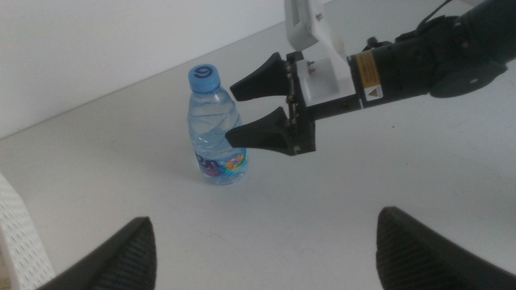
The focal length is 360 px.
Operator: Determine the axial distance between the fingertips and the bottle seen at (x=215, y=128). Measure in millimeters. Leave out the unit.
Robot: 297
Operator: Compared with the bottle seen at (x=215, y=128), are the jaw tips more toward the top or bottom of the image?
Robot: bottom
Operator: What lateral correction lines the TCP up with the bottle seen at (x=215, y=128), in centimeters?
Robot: left 5.2
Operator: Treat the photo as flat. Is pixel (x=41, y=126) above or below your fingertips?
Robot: above
